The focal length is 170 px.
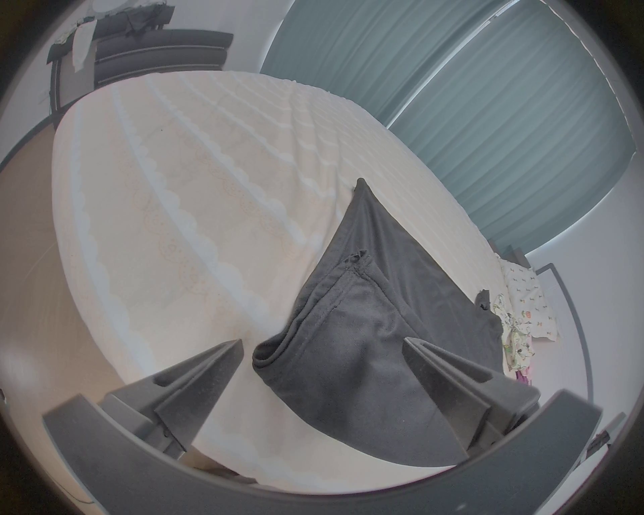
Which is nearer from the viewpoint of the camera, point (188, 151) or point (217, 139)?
point (188, 151)

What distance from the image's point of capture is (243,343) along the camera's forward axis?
0.100 meters

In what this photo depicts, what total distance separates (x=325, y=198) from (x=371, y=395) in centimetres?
21.3

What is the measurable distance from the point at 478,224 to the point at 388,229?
173.4 cm

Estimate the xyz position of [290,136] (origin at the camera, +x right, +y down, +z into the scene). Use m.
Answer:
(-0.051, -0.199, 0.248)

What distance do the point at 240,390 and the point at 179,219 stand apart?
0.432 ft

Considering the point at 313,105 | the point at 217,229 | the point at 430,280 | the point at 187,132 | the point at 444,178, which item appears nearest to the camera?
the point at 217,229

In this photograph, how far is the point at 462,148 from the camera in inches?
39.35

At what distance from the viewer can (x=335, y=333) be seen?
0.125m

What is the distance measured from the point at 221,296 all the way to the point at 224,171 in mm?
132

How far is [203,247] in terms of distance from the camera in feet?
0.376

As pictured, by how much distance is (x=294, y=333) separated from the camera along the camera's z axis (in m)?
0.111

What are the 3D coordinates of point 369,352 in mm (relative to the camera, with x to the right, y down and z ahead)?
(40, 78, 130)

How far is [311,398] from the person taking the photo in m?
0.096

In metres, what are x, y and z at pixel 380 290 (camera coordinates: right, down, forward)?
(0.058, 0.033, 0.166)

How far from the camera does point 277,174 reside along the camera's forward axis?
193 millimetres

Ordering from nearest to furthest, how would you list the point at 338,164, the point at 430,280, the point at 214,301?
the point at 214,301 < the point at 430,280 < the point at 338,164

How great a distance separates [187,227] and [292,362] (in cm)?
12.6

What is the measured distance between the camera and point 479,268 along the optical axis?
0.511m

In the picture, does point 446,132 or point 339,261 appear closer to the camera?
point 339,261

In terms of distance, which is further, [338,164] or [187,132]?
[338,164]

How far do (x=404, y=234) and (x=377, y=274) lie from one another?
0.127 meters

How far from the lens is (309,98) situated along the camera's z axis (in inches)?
18.17
